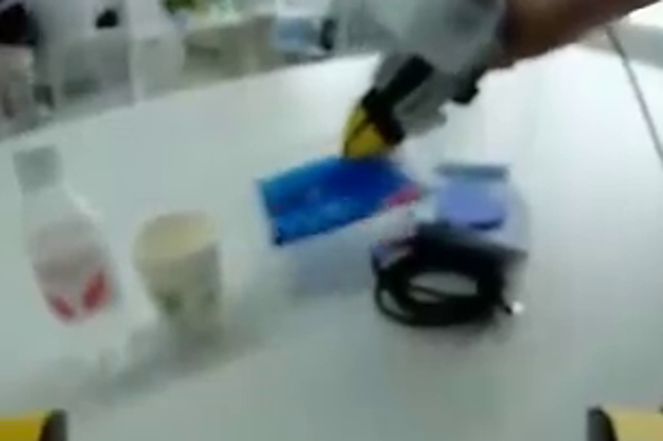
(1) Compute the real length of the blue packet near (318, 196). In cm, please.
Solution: My estimate is 11.9 cm.
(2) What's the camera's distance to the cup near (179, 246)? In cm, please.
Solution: Roughly 32.8 cm.
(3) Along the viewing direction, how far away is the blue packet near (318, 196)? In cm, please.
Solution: 38.9 cm or so.
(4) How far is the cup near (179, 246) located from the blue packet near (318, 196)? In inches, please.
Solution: About 4.9 in.
